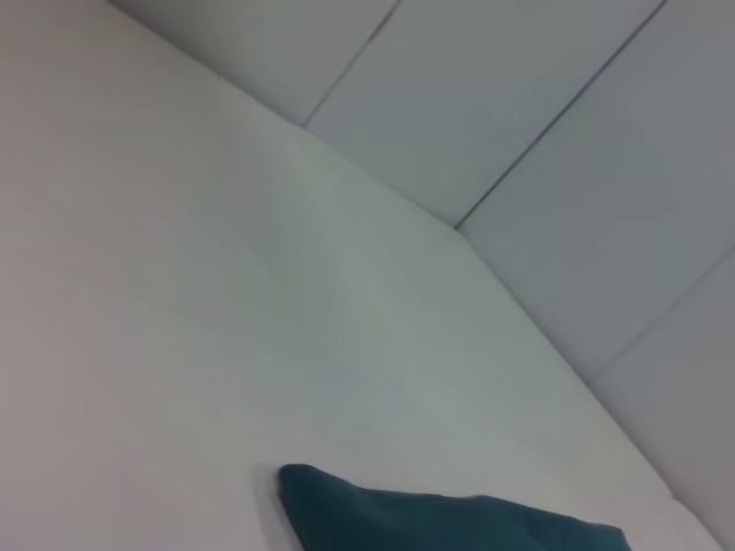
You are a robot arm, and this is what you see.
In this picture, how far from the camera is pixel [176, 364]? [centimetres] 34.7 cm.
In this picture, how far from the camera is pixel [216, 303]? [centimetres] 42.5 cm.
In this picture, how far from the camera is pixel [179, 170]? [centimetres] 55.6 cm.
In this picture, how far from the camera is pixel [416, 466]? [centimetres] 43.9 cm.
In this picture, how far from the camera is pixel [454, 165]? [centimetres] 116.6 cm.
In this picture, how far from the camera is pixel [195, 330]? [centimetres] 38.5 cm.
